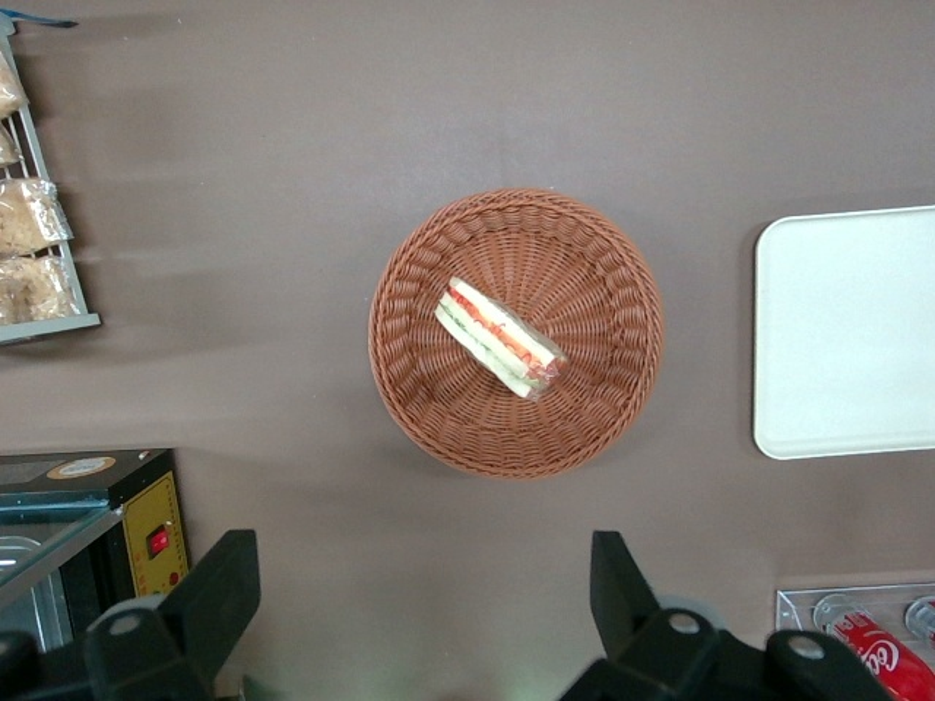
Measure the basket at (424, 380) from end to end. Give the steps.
Physical size ~ 29.1 cm
Opposite edges: (368, 333), (662, 333)
Size in the image = 662 - 368 = 294 px
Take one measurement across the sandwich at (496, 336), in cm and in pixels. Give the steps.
Physical size ~ 5.4 cm
Opposite edges: (478, 360), (514, 314)
Size in the image = sqrt((514 - 478)**2 + (360 - 314)**2) = 58 px
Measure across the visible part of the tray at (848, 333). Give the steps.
Physical size ~ 26.6 cm
Opposite edges: (843, 213), (843, 454)
Size in the image = 454 - 213 = 241 px
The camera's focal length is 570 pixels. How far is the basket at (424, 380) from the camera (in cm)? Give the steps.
Distance = focal length * physical size / size in the image = 570 * 29.1 / 294 = 56.4 cm
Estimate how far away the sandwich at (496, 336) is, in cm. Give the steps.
Distance = focal length * physical size / size in the image = 570 * 5.4 / 58 = 53.1 cm
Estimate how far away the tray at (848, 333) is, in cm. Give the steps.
Distance = focal length * physical size / size in the image = 570 * 26.6 / 241 = 62.9 cm
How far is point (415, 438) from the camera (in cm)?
58.6
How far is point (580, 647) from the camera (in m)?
0.69
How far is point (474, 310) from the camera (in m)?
0.54
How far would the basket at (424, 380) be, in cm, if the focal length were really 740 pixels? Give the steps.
Distance = focal length * physical size / size in the image = 740 * 29.1 / 294 = 73.2 cm
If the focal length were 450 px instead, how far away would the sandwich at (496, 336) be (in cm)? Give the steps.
Distance = focal length * physical size / size in the image = 450 * 5.4 / 58 = 41.9 cm
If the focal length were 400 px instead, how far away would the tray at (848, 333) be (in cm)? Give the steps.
Distance = focal length * physical size / size in the image = 400 * 26.6 / 241 = 44.1 cm
